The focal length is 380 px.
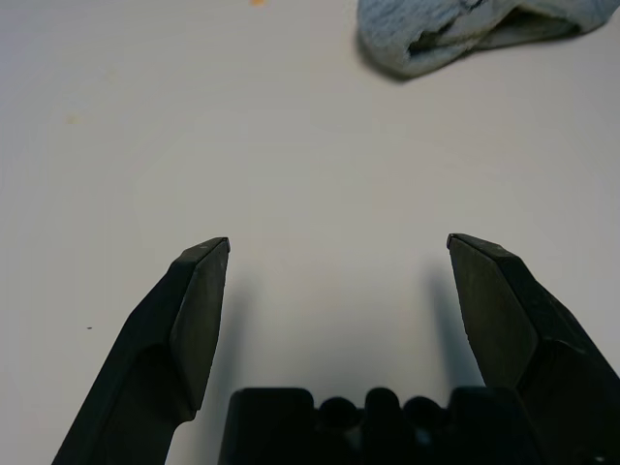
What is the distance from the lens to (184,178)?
0.206 metres

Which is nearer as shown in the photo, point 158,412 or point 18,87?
point 158,412

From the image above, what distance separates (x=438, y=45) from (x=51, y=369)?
0.258 metres

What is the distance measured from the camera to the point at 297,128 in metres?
0.215

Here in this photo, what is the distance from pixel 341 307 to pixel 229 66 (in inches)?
7.79

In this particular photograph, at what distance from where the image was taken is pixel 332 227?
0.564 feet

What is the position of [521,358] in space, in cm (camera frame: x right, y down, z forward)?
(4.5, 2.6, 8.1)

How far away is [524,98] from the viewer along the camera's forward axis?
0.654ft

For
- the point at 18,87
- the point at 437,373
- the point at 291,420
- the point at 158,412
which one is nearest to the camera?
the point at 291,420

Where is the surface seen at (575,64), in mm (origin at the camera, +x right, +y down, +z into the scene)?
(146, -93, 208)

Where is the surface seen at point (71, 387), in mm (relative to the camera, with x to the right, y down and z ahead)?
(-92, 59, 146)

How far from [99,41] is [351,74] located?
230 millimetres

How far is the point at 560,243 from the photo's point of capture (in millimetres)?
149

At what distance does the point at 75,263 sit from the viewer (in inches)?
7.20

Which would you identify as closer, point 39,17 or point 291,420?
point 291,420

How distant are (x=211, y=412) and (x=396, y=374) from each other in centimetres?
6.7

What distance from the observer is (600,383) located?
0.066 metres

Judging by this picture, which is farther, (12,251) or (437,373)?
(12,251)

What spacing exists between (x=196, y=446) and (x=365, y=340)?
0.225 feet

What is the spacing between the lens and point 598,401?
66 millimetres

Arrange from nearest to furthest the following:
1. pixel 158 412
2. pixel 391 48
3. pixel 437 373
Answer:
1. pixel 158 412
2. pixel 437 373
3. pixel 391 48

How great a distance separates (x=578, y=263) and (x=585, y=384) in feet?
0.301

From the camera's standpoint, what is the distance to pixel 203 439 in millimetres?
130
